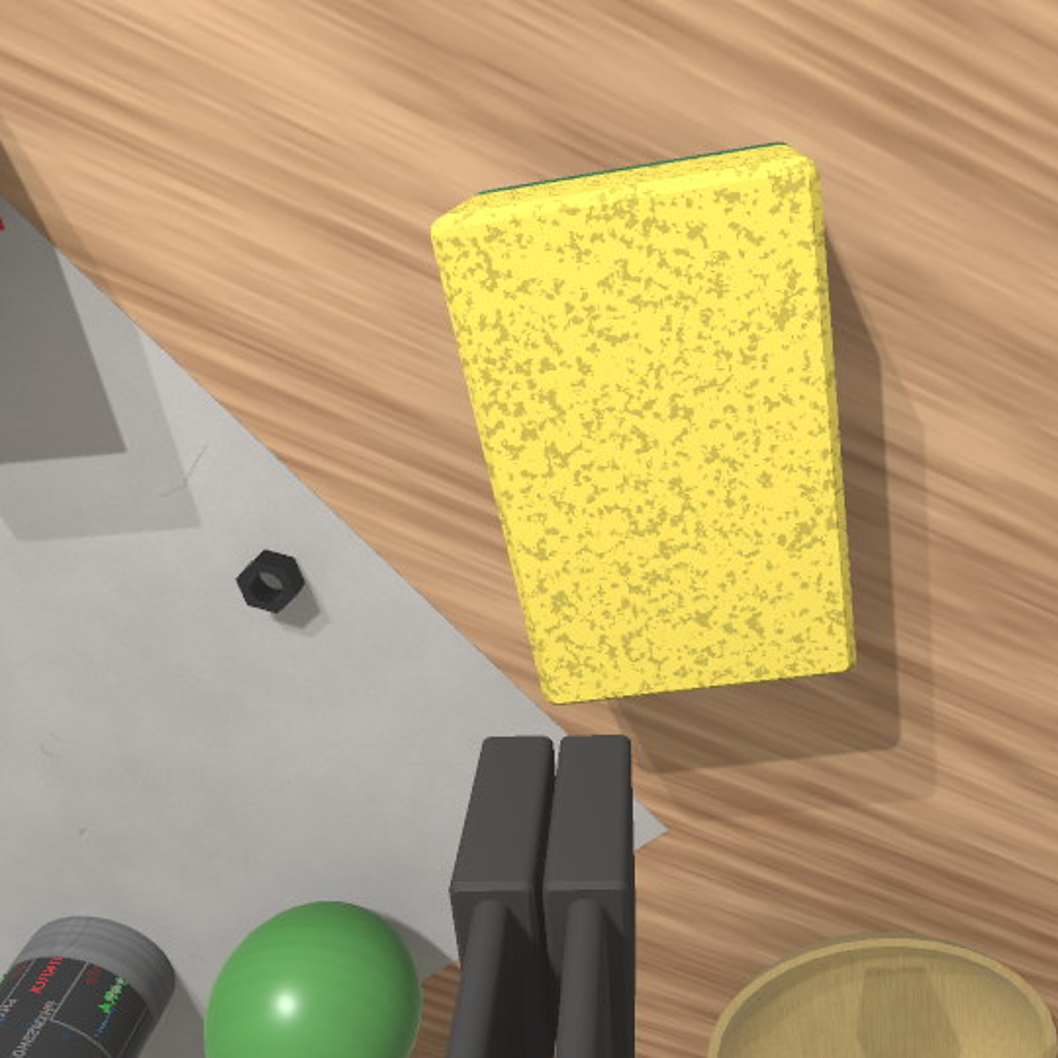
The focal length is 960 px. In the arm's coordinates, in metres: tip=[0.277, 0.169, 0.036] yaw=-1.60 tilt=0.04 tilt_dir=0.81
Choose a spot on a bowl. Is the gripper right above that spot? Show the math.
Bowl: pixel (886, 1004)
Going straight down, the gripper lands at: (614, 484)
Offset right in the picture ≈ 0.075 m
Offset up in the picture ≈ -0.187 m
Picture right, in the arm's axes = (cos(yaw), sin(yaw)) = (cos(-1.60), sin(-1.60)) = (-0.029, -1.000)
Picture up, in the arm's axes = (-sin(yaw), cos(yaw)) = (1.000, -0.029)
Move = offset right * picture right + offset up * picture up = 0.075 * (-0.029, -1.000) + (-0.187) * (1.000, -0.029) = (-0.189, -0.070) m
Goal = tip + move = (0.277, 0.169) + (-0.189, -0.070) = (0.088, 0.099) m
Length of the move = sqrt((-0.189)^2 + (-0.070)^2) = 0.202 m
Lined up (within 0.02 m)? 0.202 >= 0.02, so no
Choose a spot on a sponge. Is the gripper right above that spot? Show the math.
Sponge: pixel (661, 420)
Going straight down, the gripper lands at: (614, 484)
Offset right in the picture ≈ 0.009 m
Offset up in the picture ≈ 0.012 m
Picture right, in the arm's axes = (cos(yaw), sin(yaw)) = (cos(-1.60), sin(-1.60)) = (-0.029, -1.000)
Picture up, in the arm's axes = (-sin(yaw), cos(yaw)) = (1.000, -0.029)
Move = offset right * picture right + offset up * picture up = 0.009 * (-0.029, -1.000) + 0.012 * (1.000, -0.029) = (0.012, -0.009) m
Goal = tip + move = (0.277, 0.169) + (0.012, -0.009) = (0.289, 0.160) m
Length of the move = sqrt(0.012^2 + (-0.009)^2) = 0.015 m
Lined up (within 0.02 m)? 0.015 < 0.02, so yes
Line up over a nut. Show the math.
Nut: pixel (269, 594)
Going straight down, the gripper lands at: (614, 484)
Offset right in the picture ≈ -0.089 m
Offset up in the picture ≈ -0.045 m
Picture right, in the arm's axes = (cos(yaw), sin(yaw)) = (cos(-1.60), sin(-1.60)) = (-0.029, -1.000)
Picture up, in the arm's axes = (-sin(yaw), cos(yaw)) = (1.000, -0.029)
Move = offset right * picture right + offset up * picture up = -0.089 * (-0.029, -1.000) + (-0.045) * (1.000, -0.029) = (-0.042, 0.090) m
Goal = tip + move = (0.277, 0.169) + (-0.042, 0.090) = (0.235, 0.259) m
Length of the move = sqrt((-0.042)^2 + 0.090^2) = 0.099 m
Lined up to begin with (within 0.02 m)? 0.099 >= 0.02, so no
